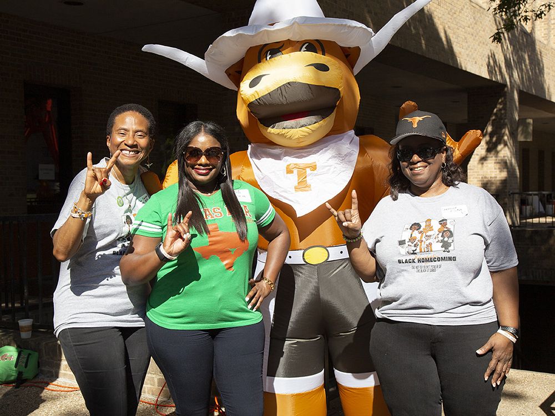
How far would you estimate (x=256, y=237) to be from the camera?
2.48 meters

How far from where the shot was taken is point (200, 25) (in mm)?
8297

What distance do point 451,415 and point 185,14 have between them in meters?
6.87

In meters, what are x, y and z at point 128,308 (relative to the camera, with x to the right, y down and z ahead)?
(-0.68, 0.46, 2.47)

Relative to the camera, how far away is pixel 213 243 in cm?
232

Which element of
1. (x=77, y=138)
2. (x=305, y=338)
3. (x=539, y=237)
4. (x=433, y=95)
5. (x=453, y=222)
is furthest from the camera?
(x=433, y=95)

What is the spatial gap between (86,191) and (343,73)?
5.61ft

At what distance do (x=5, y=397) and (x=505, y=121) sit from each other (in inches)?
495

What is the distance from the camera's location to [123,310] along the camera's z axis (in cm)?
246

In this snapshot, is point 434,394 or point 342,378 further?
point 342,378

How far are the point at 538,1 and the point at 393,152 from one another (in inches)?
658

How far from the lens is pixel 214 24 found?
823cm

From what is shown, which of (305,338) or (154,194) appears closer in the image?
(154,194)

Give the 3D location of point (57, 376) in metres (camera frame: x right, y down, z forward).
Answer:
(-1.96, 1.51, 4.86)

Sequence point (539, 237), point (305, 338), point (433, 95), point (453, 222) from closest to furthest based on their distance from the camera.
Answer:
point (453, 222), point (305, 338), point (539, 237), point (433, 95)

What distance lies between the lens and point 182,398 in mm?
2336

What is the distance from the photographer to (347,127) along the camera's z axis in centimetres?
336

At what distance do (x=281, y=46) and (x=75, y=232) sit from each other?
1660 millimetres

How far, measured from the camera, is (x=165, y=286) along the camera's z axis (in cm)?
234

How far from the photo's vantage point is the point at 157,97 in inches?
397

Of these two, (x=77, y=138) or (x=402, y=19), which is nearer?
(x=402, y=19)

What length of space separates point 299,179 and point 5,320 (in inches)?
159

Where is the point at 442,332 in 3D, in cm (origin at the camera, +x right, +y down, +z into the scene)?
(68, 52, 225)
